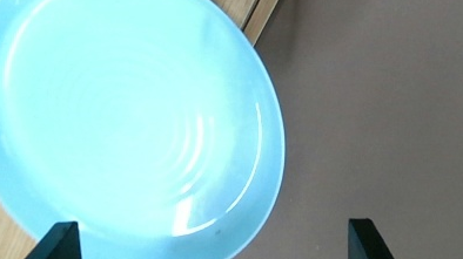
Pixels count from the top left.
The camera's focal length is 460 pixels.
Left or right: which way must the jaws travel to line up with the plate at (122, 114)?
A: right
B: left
B
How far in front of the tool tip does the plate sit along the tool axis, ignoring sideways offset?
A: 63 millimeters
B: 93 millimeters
B
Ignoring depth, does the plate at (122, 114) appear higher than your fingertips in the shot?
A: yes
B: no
A
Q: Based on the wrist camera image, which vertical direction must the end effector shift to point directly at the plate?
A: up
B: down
A
